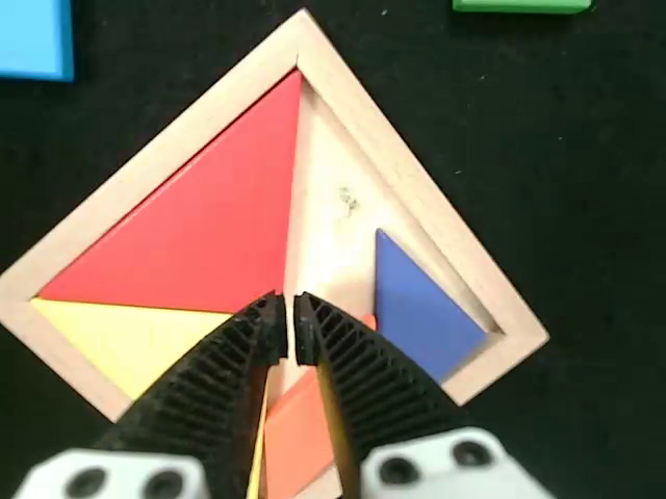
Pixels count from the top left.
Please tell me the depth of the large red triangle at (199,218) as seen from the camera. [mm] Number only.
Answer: 133
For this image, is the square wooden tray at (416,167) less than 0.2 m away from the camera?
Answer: Yes.
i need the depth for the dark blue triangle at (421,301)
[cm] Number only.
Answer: 14.7
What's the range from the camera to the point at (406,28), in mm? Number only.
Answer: 132
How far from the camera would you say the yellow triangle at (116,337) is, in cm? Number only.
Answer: 14.0
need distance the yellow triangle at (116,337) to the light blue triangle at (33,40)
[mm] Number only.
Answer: 82
